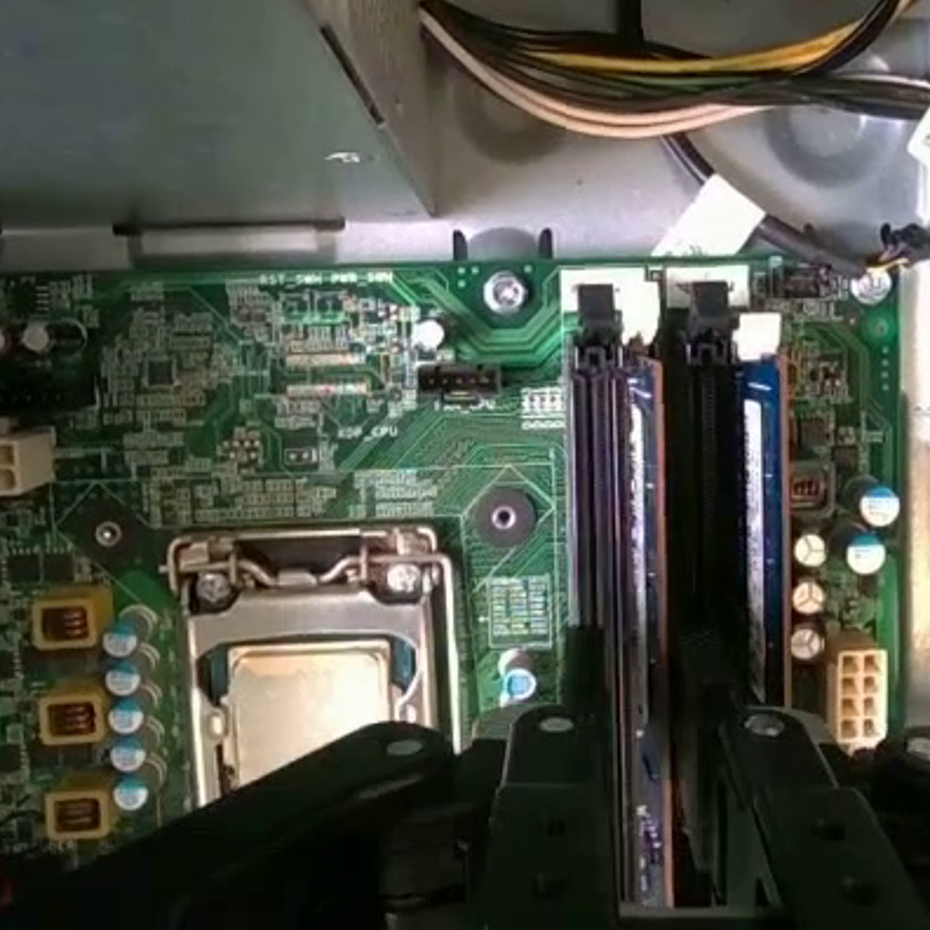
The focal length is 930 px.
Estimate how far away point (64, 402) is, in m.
0.172
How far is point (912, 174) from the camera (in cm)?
19.4
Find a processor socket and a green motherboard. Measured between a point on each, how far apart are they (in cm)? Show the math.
Processor socket: pixel (318, 630), depth: about 17.6 cm
Green motherboard: pixel (83, 477), depth: about 17.4 cm
Difference in the image plane: about 5.3 cm
Depth difference = 17.6 - 17.4 = 0.2 cm
Distance = sqrt(difference in the image plane^2 + depth difference^2) = sqrt(5.3^2 + 0.2^2) = 5.3 cm
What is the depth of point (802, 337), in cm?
18.5
